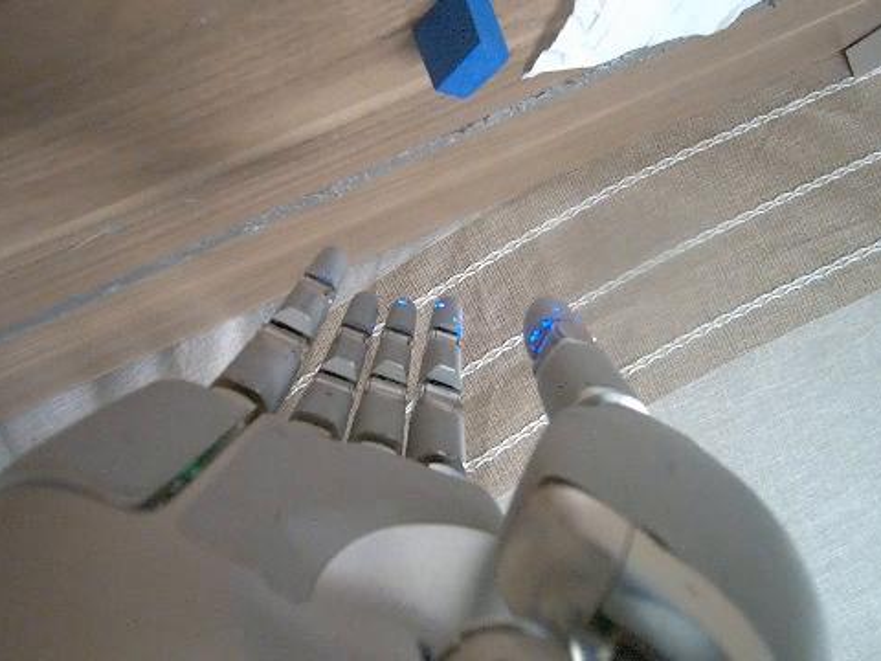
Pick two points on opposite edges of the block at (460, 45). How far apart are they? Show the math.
Actual size ≈ 3.3 cm
Edge pixels: (423, 60), (502, 30)
Size in the image = √((502 - 423)² + (60 - 30)²) = 85 px
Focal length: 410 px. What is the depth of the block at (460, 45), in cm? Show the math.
Depth = focal length × actual size / size in the image = 410 × 3.3 / 85 = 15.9 cm
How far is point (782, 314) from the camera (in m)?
0.55
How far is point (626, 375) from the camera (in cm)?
54.6
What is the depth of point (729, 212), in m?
0.55
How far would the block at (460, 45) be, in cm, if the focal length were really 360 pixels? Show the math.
Depth = focal length × actual size / size in the image = 360 × 3.3 / 85 = 14.0 cm
